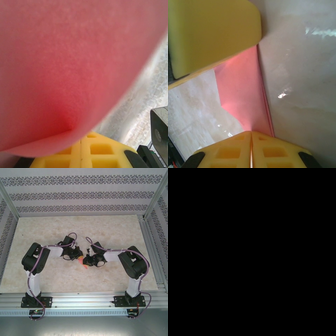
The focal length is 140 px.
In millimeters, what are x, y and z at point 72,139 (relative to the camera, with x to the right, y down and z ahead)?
(-7, 30, 74)

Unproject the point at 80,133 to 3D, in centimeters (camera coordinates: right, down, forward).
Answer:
(-0.2, 3.0, 8.2)

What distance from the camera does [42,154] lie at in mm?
60

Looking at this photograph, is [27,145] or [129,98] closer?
[27,145]

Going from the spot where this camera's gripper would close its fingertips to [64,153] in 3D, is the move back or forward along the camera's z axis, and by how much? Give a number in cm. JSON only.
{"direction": "back", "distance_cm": 2.4}

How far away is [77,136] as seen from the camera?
7.8 cm

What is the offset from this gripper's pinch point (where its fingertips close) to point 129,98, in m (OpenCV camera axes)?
(0.051, -0.020, 0.056)

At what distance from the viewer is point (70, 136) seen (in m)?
0.078

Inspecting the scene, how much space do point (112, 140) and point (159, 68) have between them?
0.558 feet

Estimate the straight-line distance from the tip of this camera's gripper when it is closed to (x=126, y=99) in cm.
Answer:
7.0

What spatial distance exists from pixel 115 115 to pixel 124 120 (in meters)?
0.038

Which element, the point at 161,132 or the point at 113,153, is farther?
the point at 161,132

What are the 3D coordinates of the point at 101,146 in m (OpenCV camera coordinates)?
(0.009, 0.033, 0.072)

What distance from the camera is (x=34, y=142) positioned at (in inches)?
2.63

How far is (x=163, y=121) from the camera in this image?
94 millimetres

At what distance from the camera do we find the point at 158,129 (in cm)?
10.5

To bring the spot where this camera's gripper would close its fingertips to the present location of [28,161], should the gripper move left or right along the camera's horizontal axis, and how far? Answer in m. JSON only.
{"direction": "left", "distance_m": 0.021}

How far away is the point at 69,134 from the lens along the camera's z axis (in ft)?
0.261

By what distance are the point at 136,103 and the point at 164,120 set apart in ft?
0.275

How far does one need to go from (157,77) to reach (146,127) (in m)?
0.171

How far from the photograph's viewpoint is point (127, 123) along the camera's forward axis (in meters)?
0.185

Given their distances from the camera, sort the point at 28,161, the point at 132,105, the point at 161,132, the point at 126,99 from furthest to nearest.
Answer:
1. the point at 132,105
2. the point at 126,99
3. the point at 161,132
4. the point at 28,161

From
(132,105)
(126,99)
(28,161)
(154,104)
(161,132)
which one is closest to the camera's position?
(28,161)

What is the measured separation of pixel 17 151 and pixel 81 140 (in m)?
0.031

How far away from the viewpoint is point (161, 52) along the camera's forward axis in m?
0.182

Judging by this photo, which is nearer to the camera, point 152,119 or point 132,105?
point 152,119

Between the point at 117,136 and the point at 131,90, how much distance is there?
0.065 metres
